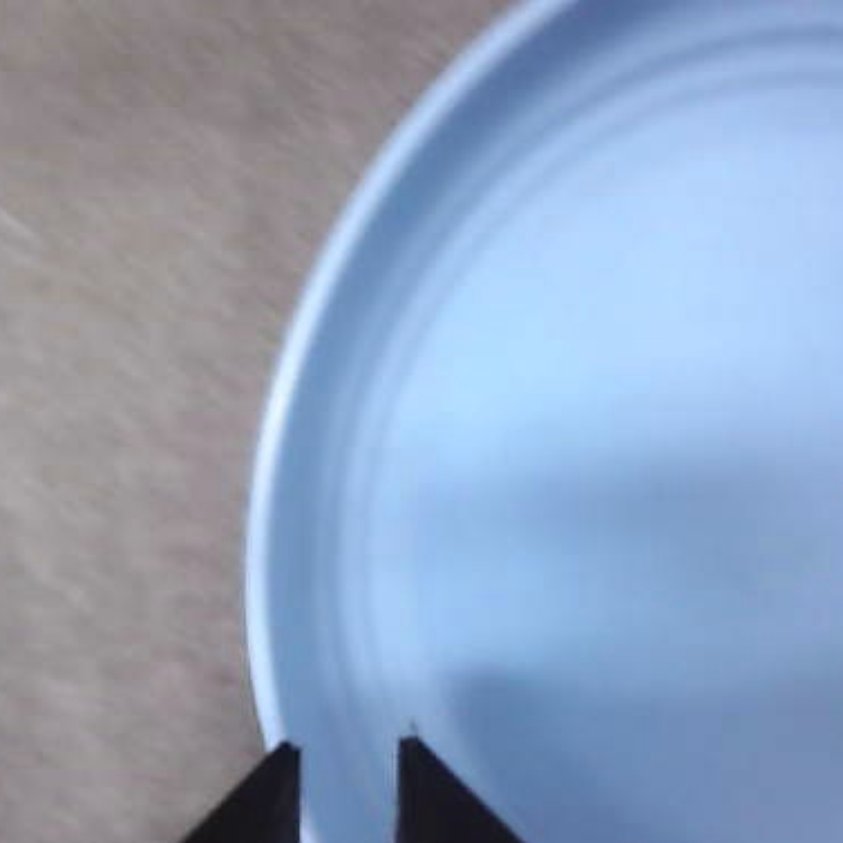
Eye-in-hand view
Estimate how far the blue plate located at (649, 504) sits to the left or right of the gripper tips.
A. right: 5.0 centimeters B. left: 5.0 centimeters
A. right: 5.0 centimeters

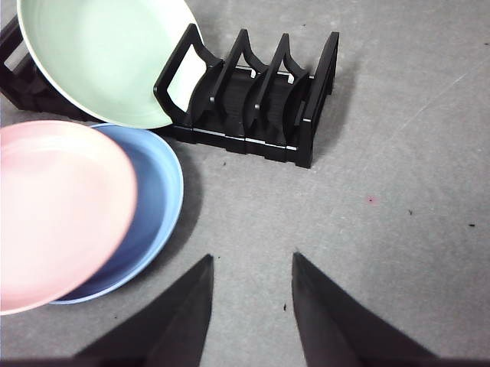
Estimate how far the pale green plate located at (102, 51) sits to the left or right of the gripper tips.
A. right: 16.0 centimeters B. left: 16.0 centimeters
B. left: 16.0 centimeters

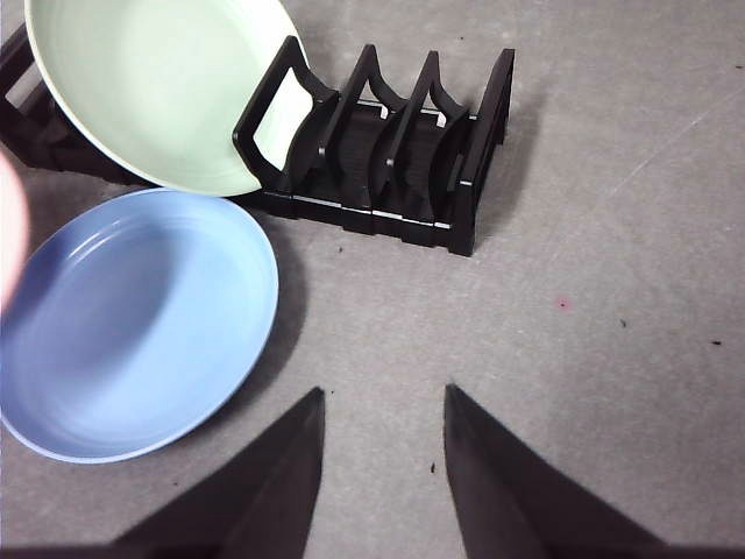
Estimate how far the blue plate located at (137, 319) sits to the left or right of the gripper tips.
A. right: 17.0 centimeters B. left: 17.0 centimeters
B. left: 17.0 centimeters

